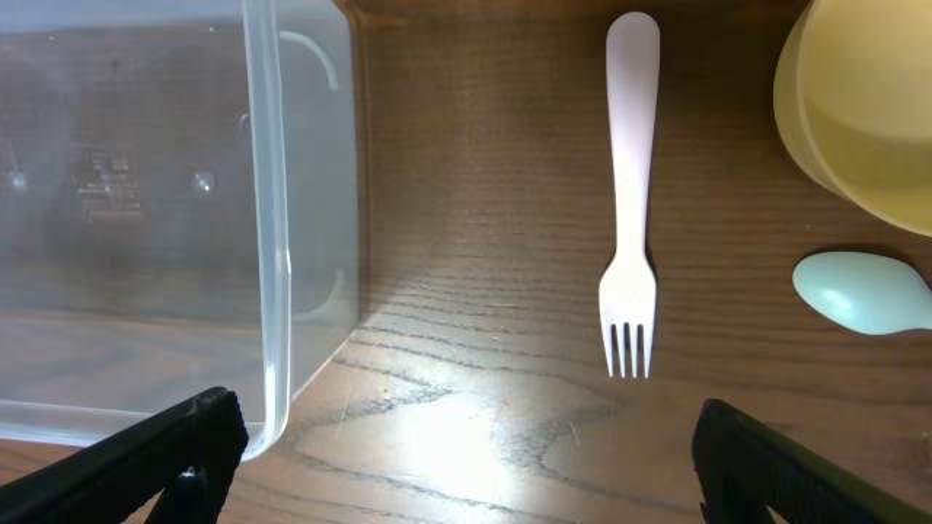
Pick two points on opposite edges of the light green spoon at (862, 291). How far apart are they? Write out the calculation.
Physical size ~ 3.4 cm
Endpoints: (862, 253), (862, 332)
Apparent size = 332 - 253 = 79 px
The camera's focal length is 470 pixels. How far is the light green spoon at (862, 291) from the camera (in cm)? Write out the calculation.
Depth = focal length * physical size / apparent size = 470 * 3.4 / 79 = 20.2 cm
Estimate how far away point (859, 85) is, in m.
0.192
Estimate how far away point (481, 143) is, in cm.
22.5
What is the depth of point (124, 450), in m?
0.066
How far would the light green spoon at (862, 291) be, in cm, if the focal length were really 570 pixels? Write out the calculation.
Depth = focal length * physical size / apparent size = 570 * 3.4 / 79 = 24.5 cm
